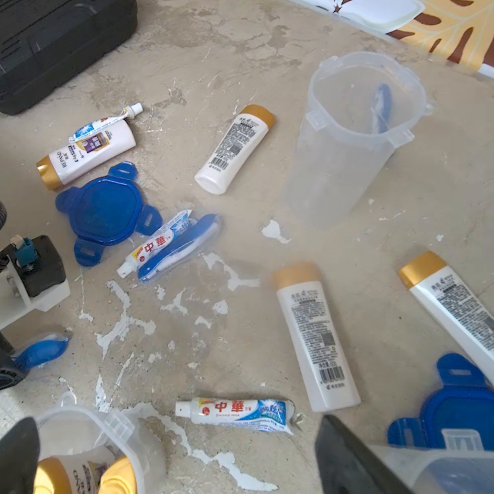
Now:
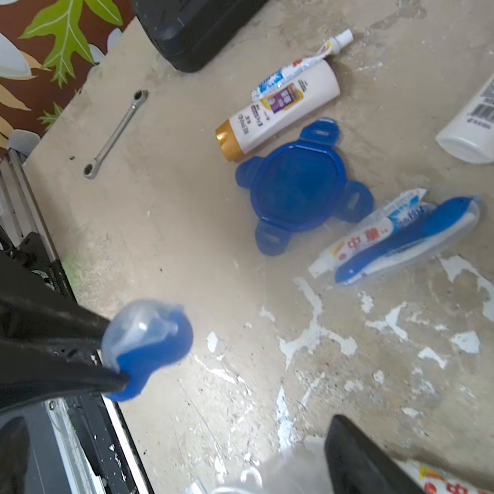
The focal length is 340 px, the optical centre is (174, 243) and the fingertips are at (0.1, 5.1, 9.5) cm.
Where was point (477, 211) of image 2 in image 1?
[219, 222]
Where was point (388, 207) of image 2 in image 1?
[170, 222]
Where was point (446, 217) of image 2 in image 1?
[202, 227]
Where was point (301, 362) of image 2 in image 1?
[115, 349]
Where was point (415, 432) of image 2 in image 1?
[196, 378]
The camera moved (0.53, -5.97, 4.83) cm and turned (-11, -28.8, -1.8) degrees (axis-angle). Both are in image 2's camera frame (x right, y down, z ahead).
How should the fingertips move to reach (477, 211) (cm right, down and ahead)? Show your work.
Match in image 1: (219, 222)
Lens distortion: small
Corrected for the turn = (219, 222) rotated by (11, 28.8, 1.8) degrees = (433, 145)
Shift in y = 145 - 211 = -66 px
Pixels from centre = 145 - 243 = -98 px
Depth = (focal length * move down - pixels from centre * move ahead) / shift = (340 * (-5.97) - (-98) * 4.83) / (-66) = (-2029.8 - (-473.34)) / (-66) = -1556.46 / (-66) = 23.6 cm
Right of the camera ~ 21.1 cm
Down from the camera ~ -2.0 cm
From the fingertips = (right, down, depth) - fingertips = (21.1, -2.0, 23.6) - (0.1, 5.1, 9.5) = (21.0, -7.1, 14.1) cm
If I closed now, would that point be between the fingertips? no
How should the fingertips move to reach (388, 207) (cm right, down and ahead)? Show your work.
Match in image 1: (170, 222)
Lens distortion: small
Corrected for the turn = (170, 222) rotated by (11, 28.8, 1.8) degrees = (362, 149)
Shift in y = 149 - 207 = -58 px
Pixels from centre = 149 - 243 = -94 px
Depth = (focal length * move down - pixels from centre * move ahead) / shift = (340 * (-5.97) - (-94) * 4.83) / (-58) = (-2029.8 - (-454.02)) / (-58) = -1575.78 / (-58) = 27.2 cm
Right of the camera ~ 17.2 cm
Down from the camera ~ -2.6 cm
From the fingertips = (right, down, depth) - fingertips = (17.2, -2.6, 27.2) - (0.1, 5.1, 9.5) = (17.1, -7.7, 17.7) cm
If I closed now, would that point be between the fingertips? no
